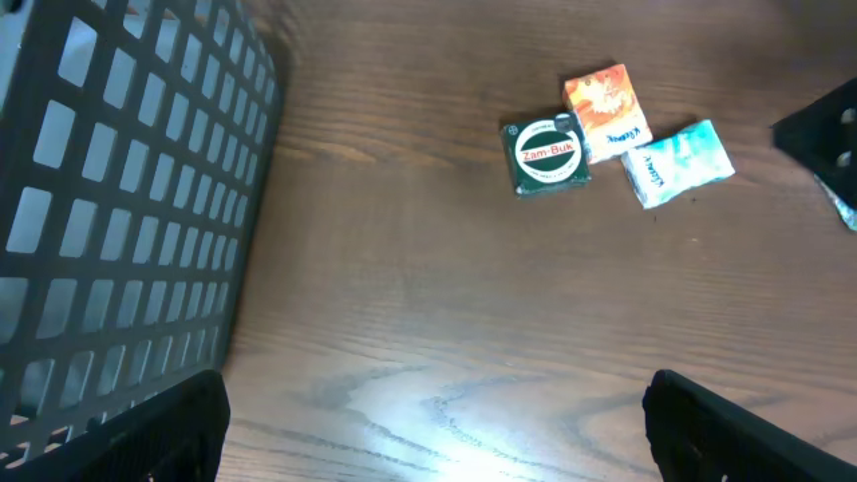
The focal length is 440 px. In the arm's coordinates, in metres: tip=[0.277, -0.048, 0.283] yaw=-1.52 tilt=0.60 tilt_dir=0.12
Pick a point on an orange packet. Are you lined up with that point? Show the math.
Orange packet: pixel (599, 94)
Going straight down, the gripper lands at: (445, 329)
Offset right in the picture ≈ 0.130 m
Offset up in the picture ≈ 0.202 m
Picture right, in the arm's axes = (cos(yaw), sin(yaw)) = (cos(-1.52), sin(-1.52)) = (0.051, -0.999)
Picture up, in the arm's axes = (-sin(yaw), cos(yaw)) = (0.999, 0.051)
Move = offset right × picture right + offset up × picture up = 0.130 × (0.051, -0.999) + 0.202 × (0.999, 0.051) = (0.208, -0.120) m
Goal = tip + move = (0.277, -0.048) + (0.208, -0.120) = (0.485, -0.168) m
Length of the move = √(0.208² + (-0.120)²) = 0.240 m
Lined up (within 0.02 m)? 0.240 ≥ 0.02, so no
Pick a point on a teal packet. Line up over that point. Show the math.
Teal packet: pixel (683, 161)
Going straight down, the gripper lands at: (445, 329)
Offset right in the picture ≈ 0.194 m
Offset up in the picture ≈ 0.140 m
Picture right, in the arm's axes = (cos(yaw), sin(yaw)) = (cos(-1.52), sin(-1.52)) = (0.051, -0.999)
Picture up, in the arm's axes = (-sin(yaw), cos(yaw)) = (0.999, 0.051)
Move = offset right × picture right + offset up × picture up = 0.194 × (0.051, -0.999) + 0.140 × (0.999, 0.051) = (0.150, -0.187) m
Goal = tip + move = (0.277, -0.048) + (0.150, -0.187) = (0.427, -0.235) m
Length of the move = √(0.150² + (-0.187)²) = 0.240 m
Lined up before the move (within 0.02 m)? 0.240 ≥ 0.02, so no
